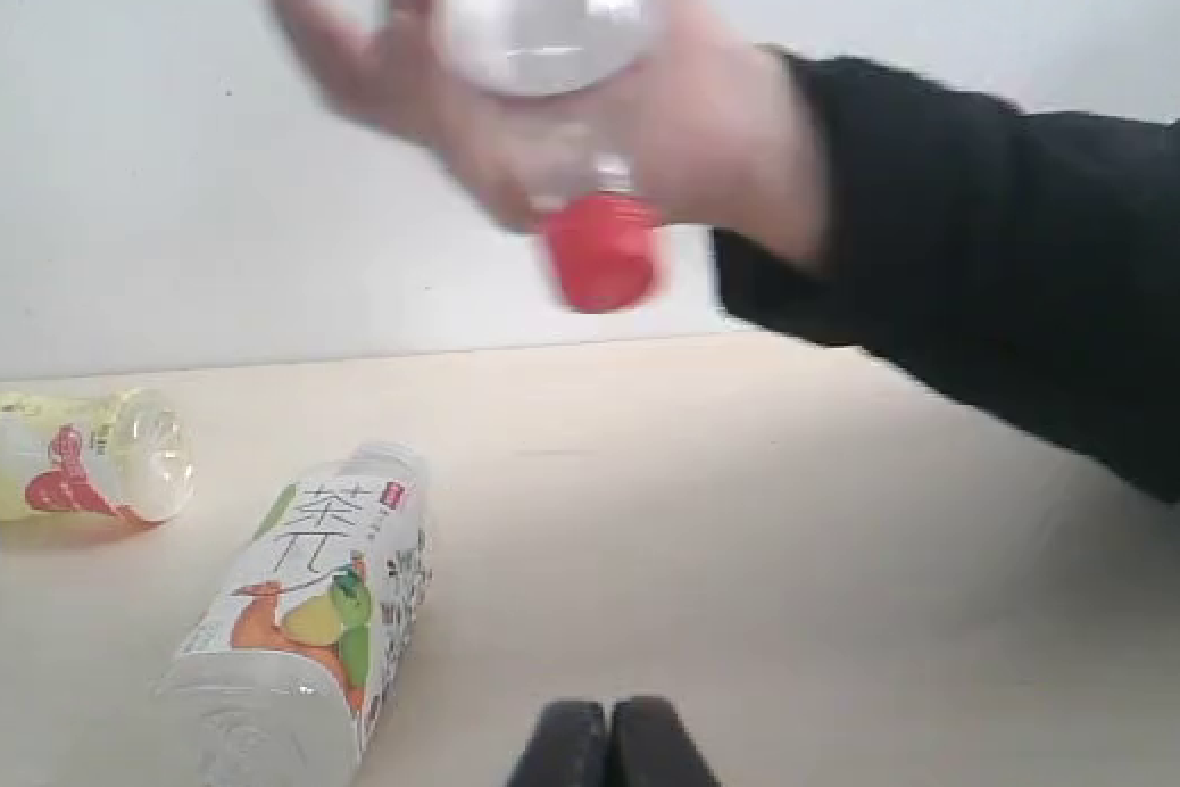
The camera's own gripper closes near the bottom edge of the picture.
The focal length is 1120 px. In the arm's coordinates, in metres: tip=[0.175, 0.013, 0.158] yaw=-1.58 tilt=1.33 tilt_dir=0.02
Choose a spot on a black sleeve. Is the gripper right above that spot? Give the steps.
Black sleeve: pixel (1053, 242)
Spot straight below the gripper: below the image
Gap right in the image ≈ 0.134 m
Gap up in the image ≈ 0.237 m
Image right, in the arm's axes = (cos(yaw), sin(yaw)) = (cos(-1.58), sin(-1.58)) = (-0.009, -1.000)
Image up, in the arm's axes = (-sin(yaw), cos(yaw)) = (1.000, -0.009)
Move = gap right · image right + gap up · image up = 0.134 · (-0.009, -1.000) + 0.237 · (1.000, -0.009) = (0.236, -0.136) m
Goal = tip + move = (0.175, 0.013) + (0.236, -0.136) = (0.411, -0.123) m
Distance to move = √(0.236² + (-0.136)²) = 0.272 m
Lined up (within 0.02 m)? 0.272 ≥ 0.02, so no
